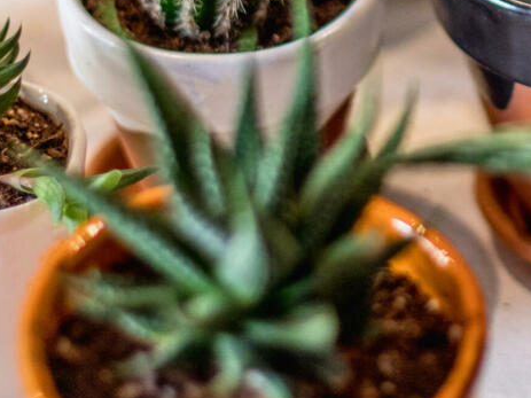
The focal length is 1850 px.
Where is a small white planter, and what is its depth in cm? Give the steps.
Location: (226, 70)
Edge pixels: (69, 59), (379, 30)
Apparent size = √((379 − 69)² + (59 − 30)²) = 311 px
True size ≈ 7.2 cm
Distance = focal length × true size ÷ apparent size = 1850 × 7.2 ÷ 311 = 42.8 cm
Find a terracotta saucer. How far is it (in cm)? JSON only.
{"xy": [525, 235], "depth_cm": 44.4}
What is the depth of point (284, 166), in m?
0.335
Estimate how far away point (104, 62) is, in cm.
42.6
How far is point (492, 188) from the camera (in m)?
0.457
